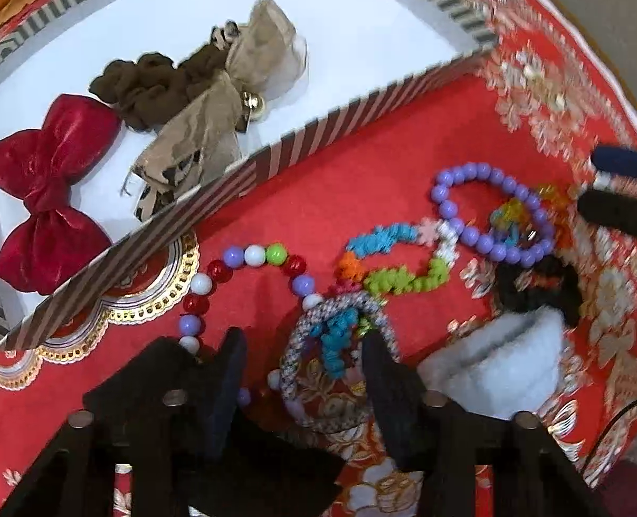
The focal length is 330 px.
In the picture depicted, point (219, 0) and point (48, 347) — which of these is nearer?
point (48, 347)

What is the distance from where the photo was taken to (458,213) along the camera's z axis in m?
0.160

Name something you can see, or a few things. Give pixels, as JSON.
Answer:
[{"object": "woven bracelet", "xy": [306, 376]}]

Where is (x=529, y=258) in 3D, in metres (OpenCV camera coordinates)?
(0.110, 0.000, 0.144)

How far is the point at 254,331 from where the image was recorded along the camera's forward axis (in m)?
0.135

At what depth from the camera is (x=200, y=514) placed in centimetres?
11.5

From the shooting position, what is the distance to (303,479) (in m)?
0.108

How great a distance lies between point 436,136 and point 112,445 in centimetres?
19.8

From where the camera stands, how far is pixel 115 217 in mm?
134

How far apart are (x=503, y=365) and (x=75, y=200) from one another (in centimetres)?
21.2

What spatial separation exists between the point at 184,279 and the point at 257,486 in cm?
9.3

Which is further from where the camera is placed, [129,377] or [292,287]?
[292,287]

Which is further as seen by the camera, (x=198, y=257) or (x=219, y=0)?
(x=219, y=0)

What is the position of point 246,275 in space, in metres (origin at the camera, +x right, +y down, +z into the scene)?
(-0.031, 0.007, 0.139)

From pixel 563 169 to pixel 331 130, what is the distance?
180 mm

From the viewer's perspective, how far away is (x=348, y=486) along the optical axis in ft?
0.420

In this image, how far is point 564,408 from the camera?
0.488 ft

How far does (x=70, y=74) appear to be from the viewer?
0.472 feet
